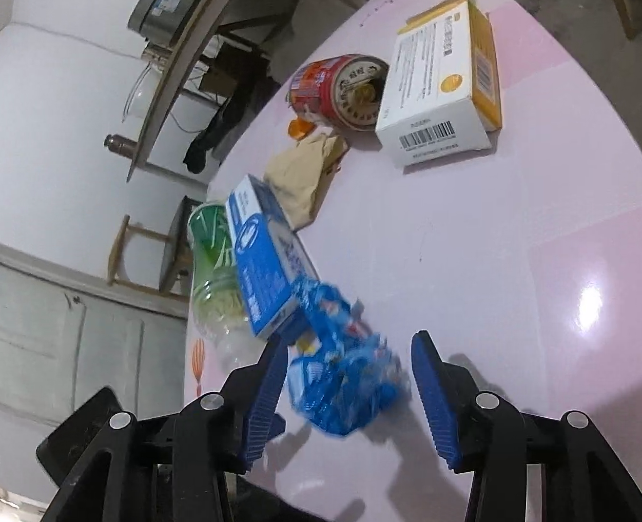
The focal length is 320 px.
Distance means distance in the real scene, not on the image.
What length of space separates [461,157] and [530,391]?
0.129m

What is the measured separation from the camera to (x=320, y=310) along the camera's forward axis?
0.168 metres

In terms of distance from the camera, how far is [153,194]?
167.7 cm

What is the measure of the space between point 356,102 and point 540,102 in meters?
0.127

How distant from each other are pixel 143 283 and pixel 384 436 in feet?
5.596

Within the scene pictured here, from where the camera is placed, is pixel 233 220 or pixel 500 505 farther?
pixel 233 220

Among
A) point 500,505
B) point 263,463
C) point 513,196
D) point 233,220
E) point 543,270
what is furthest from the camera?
point 233,220

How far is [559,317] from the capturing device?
9.7 cm

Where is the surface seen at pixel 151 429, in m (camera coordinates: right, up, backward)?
(-0.050, -0.048, -0.072)

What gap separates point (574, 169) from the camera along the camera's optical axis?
0.341ft

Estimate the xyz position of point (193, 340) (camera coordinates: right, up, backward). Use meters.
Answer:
(-0.209, -0.127, -0.473)

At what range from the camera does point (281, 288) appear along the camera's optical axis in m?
0.206

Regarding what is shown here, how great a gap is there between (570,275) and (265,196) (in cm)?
27.2

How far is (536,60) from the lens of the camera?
128mm

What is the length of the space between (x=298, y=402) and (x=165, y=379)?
1.916 m

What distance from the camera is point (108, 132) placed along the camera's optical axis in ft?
5.171

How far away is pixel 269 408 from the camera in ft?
0.295

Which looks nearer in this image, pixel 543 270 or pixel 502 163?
pixel 543 270

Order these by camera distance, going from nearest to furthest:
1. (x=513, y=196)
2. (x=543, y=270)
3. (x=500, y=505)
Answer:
1. (x=500, y=505)
2. (x=543, y=270)
3. (x=513, y=196)

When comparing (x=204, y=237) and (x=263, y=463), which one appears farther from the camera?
(x=204, y=237)

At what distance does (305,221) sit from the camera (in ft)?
0.893

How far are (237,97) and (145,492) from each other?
130.3 cm

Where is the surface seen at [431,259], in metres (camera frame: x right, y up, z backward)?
(0.058, 0.001, -0.160)
